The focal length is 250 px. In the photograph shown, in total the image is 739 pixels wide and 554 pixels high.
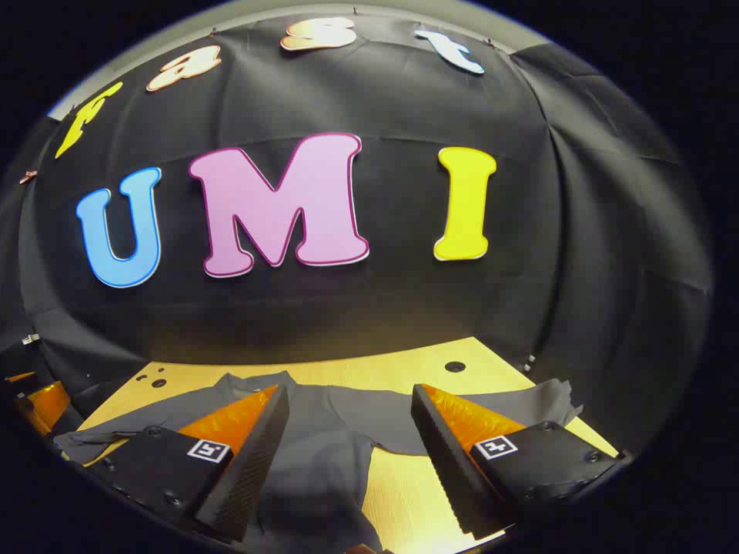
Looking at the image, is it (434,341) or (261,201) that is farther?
(434,341)

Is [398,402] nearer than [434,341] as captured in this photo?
Yes

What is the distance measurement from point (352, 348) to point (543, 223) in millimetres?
752

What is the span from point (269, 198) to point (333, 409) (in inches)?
20.24

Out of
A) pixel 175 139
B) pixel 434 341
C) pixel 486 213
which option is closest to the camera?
pixel 175 139

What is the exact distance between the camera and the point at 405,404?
45.8 centimetres

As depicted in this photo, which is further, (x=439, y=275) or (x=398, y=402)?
(x=439, y=275)

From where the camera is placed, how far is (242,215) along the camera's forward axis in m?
0.467

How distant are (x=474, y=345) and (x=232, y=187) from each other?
0.808 m

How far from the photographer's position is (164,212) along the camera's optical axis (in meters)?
0.416

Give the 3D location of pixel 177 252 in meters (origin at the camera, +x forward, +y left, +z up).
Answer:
(0.459, 0.457, 0.071)

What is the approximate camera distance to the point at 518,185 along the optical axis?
0.592m

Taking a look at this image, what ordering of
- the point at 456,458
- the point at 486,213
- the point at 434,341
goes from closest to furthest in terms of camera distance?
1. the point at 456,458
2. the point at 486,213
3. the point at 434,341

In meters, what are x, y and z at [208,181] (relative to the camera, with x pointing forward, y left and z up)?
(0.421, 0.345, 0.243)

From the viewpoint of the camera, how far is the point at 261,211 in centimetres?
47.5

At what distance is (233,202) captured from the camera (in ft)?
1.485

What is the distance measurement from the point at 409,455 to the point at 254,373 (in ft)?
1.579

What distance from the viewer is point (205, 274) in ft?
1.627

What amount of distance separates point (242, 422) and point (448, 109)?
0.749 meters

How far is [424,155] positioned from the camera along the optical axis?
51.4 centimetres

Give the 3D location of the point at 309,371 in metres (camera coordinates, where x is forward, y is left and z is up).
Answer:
(0.618, 0.162, -0.294)

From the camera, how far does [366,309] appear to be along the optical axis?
0.622 metres

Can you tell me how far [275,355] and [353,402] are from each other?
0.284m
